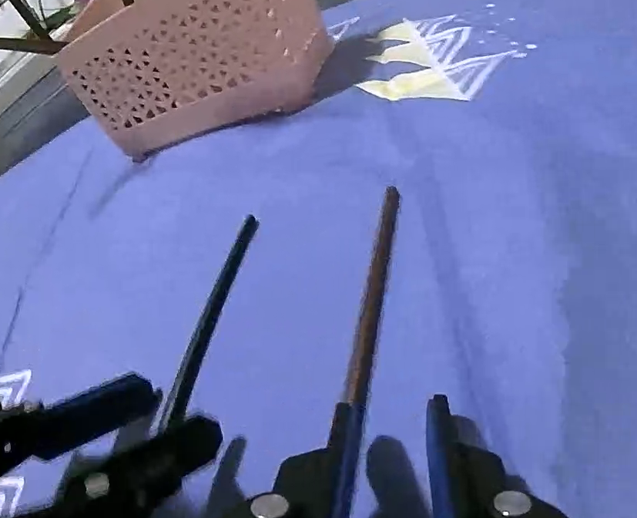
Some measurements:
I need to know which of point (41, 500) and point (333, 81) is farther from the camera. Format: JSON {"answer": "point (333, 81)"}
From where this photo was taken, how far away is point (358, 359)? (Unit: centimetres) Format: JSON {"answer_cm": 14.4}
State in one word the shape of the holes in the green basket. Triangular, though the basket is pink
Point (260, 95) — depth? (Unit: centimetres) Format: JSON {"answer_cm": 26.7}
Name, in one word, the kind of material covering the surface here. Fabric
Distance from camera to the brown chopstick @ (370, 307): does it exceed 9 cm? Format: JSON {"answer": true}
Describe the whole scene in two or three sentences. A pink basket with small triangular holes sits near the top left on a blue-purple cloth printed with white and yellow shapes. Two thin, dark sticks extend up from the bottom of the view, one blackish and one brown. Black gripper parts with round silver fasteners are visible along the bottom edge.
